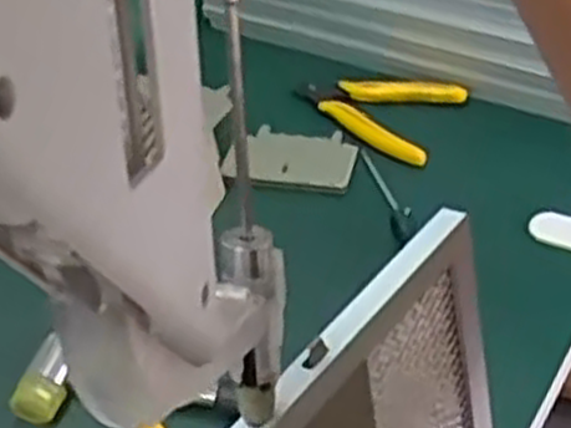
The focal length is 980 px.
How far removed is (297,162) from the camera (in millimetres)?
652

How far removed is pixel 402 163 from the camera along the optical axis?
0.65 m

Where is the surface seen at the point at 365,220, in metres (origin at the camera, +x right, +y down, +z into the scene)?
(0.050, 0.004, 0.609)

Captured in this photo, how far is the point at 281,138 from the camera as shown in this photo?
2.207 feet

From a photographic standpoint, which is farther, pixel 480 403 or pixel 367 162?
pixel 367 162

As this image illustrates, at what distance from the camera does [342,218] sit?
62.0 centimetres

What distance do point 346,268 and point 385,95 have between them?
0.14 m

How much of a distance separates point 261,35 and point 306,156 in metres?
0.16

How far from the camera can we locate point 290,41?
0.76 metres

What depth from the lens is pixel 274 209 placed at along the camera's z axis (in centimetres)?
63.8

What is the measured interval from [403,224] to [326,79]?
0.21 m

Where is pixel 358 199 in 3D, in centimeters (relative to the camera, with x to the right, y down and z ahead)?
(4.7, -0.9, 62.1)

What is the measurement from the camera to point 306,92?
713mm

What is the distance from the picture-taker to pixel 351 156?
0.65 m

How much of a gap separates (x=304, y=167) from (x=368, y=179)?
1.77 inches

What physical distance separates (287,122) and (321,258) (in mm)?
129

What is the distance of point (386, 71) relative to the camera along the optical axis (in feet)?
2.39

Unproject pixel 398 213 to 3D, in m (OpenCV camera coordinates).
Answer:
(0.069, 0.000, 0.595)

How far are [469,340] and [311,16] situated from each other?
0.44 m
